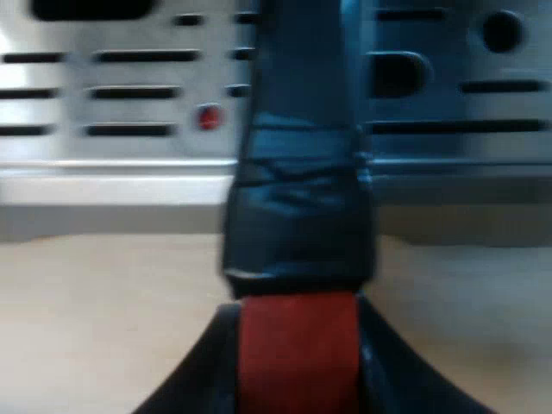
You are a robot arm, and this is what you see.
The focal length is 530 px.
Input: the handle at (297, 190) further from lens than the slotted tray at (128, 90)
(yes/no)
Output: No
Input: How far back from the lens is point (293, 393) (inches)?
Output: 3.4 in
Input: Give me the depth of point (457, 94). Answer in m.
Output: 0.200 m
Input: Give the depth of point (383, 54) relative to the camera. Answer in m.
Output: 0.207 m
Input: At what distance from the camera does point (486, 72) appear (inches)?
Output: 7.9 in
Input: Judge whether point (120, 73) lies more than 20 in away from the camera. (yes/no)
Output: No
